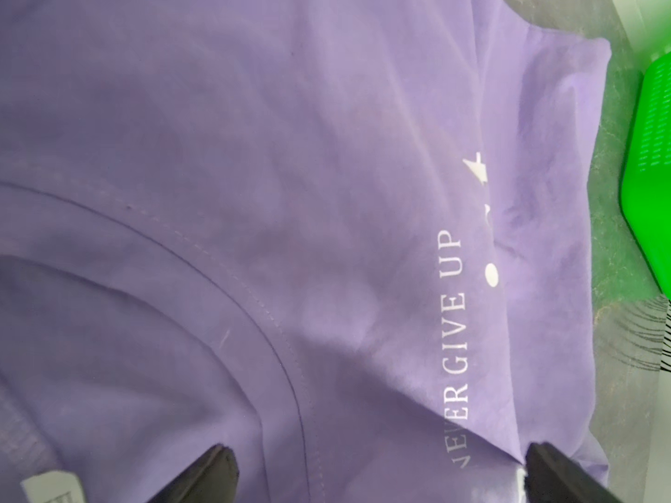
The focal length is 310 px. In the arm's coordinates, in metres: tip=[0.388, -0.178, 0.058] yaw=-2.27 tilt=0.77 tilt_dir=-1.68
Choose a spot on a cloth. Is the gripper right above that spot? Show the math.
Cloth: at (263, 213)
Where the gripper would land: (308, 401)
Error right in the image: about -0.016 m
Error up in the image: about 0.072 m
Image right, in the arm's axes = (cos(yaw), sin(yaw)) = (cos(-2.27), sin(-2.27)) = (-0.644, -0.765)
Image up, in the arm's axes = (-sin(yaw), cos(yaw)) = (0.765, -0.644)
Move = error right * image right + error up * image up = -0.016 * (-0.644, -0.765) + 0.072 * (0.765, -0.644) = (0.065, -0.034) m
Target = tip + move = (0.388, -0.178) + (0.065, -0.034) = (0.453, -0.212) m
Distance to move = sqrt(0.065^2 + (-0.034)^2) = 0.073 m
Lined up (within 0.02 m)? 0.073 >= 0.02, so no
